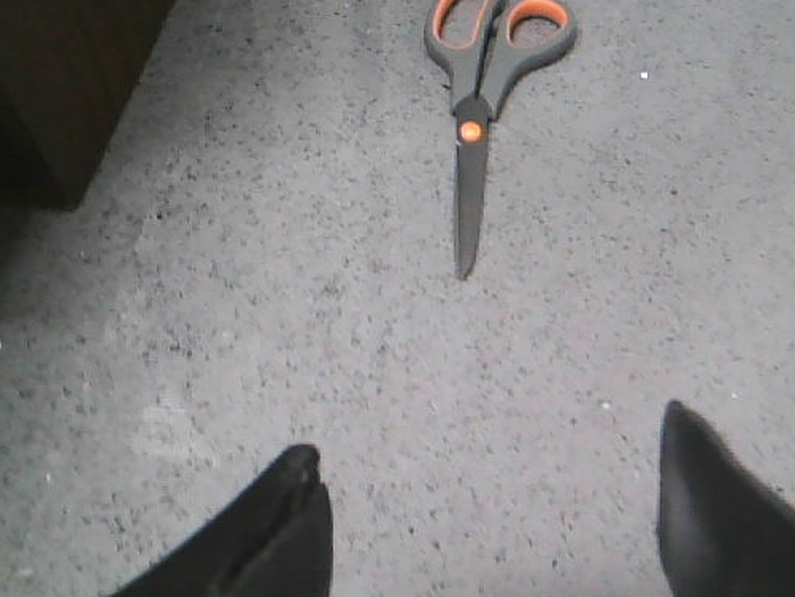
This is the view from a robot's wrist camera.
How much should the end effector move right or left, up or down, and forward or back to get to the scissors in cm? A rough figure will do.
left 1 centimeter, up 3 centimeters and forward 31 centimeters
